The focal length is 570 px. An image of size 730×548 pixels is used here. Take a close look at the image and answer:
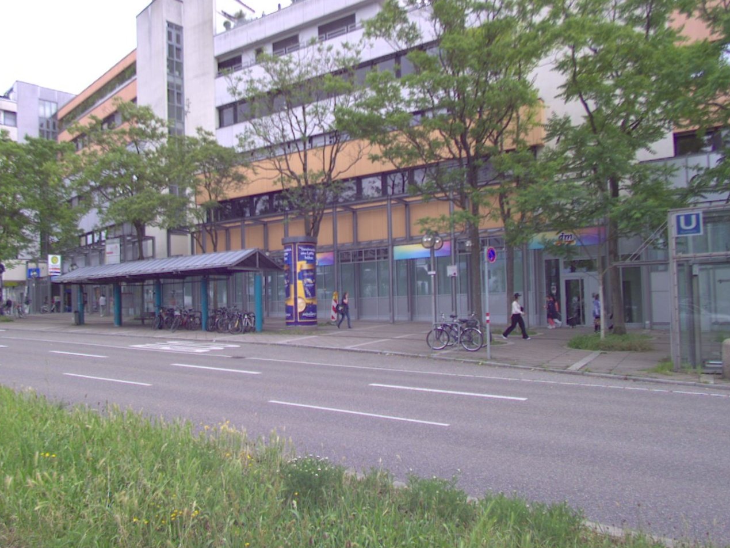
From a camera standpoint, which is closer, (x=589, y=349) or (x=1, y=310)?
(x=589, y=349)

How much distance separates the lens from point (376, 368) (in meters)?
15.0

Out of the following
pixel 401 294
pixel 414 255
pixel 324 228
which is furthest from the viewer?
pixel 324 228

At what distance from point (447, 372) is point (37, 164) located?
34.3 metres

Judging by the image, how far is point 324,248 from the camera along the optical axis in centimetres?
3501

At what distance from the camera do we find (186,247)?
143 feet

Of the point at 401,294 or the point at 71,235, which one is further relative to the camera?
the point at 71,235

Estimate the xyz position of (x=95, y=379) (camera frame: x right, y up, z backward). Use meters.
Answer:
(-5.56, -2.11, -11.25)

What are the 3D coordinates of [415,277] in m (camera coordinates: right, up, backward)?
(2.71, -0.21, -32.10)

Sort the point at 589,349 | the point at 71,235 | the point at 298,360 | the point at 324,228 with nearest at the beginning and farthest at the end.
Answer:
the point at 298,360
the point at 589,349
the point at 324,228
the point at 71,235

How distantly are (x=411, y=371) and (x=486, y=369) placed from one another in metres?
1.86

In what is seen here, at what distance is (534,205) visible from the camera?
662 inches

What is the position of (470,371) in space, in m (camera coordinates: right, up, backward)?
(2.53, -2.32, -14.32)

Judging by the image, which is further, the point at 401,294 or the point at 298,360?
the point at 401,294

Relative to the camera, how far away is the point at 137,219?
2920cm

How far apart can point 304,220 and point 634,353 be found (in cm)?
1677

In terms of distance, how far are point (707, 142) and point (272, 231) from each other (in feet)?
79.6

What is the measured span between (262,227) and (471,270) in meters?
16.7

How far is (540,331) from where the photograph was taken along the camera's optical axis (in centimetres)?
2572

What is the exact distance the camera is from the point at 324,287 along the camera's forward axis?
35.0 m

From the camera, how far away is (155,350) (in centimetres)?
2002

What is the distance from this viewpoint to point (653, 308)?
26442mm

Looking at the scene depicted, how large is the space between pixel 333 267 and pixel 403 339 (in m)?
10.1
